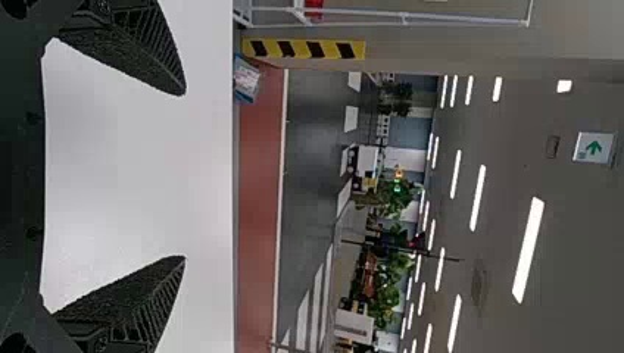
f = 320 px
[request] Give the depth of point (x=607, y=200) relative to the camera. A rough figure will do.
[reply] The depth of point (x=607, y=200) is 8 ft.
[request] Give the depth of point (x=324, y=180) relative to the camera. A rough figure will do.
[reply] The depth of point (x=324, y=180) is 17 ft.
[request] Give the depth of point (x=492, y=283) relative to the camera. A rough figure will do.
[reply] The depth of point (x=492, y=283) is 16 ft.
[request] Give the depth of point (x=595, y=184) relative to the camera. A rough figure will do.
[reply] The depth of point (x=595, y=184) is 9 ft.
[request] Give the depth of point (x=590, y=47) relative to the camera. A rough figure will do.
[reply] The depth of point (x=590, y=47) is 5 ft.
